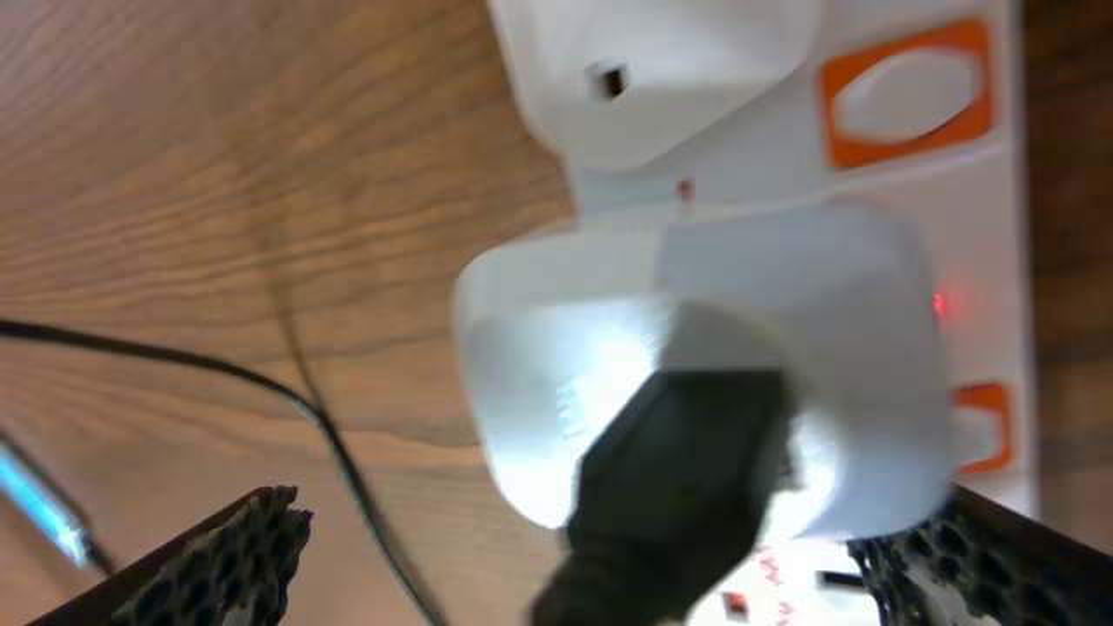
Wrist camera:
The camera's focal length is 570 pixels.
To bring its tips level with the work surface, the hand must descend 0.056 m.
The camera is 0.120 m above the work surface.
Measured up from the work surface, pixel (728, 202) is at 0.026 m.
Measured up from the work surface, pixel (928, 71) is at 0.023 m.
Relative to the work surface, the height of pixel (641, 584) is 0.090 m.
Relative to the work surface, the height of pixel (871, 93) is 0.025 m.
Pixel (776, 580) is 0.026 m above the work surface.
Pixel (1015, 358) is 0.019 m above the work surface.
